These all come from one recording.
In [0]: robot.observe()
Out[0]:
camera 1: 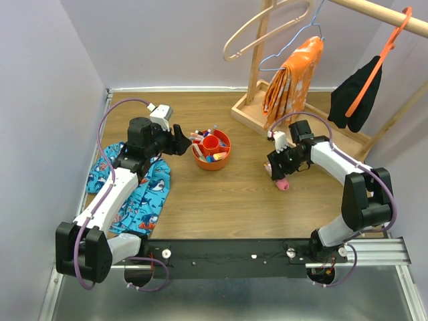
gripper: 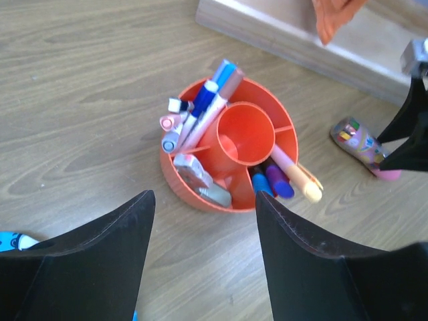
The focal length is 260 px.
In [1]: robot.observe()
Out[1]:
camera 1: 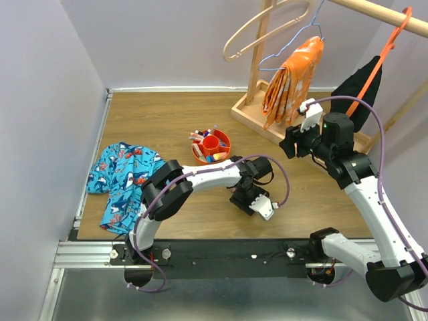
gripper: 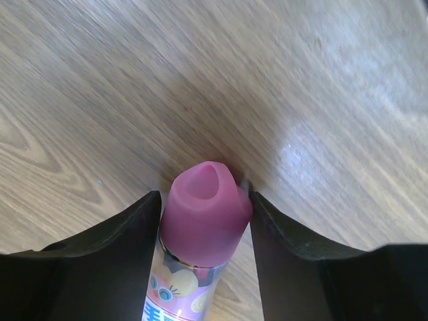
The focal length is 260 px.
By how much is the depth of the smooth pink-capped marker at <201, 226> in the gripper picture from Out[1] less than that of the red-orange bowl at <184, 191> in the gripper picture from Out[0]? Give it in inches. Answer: 5.6
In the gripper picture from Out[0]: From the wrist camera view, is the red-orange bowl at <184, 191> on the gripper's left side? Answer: yes
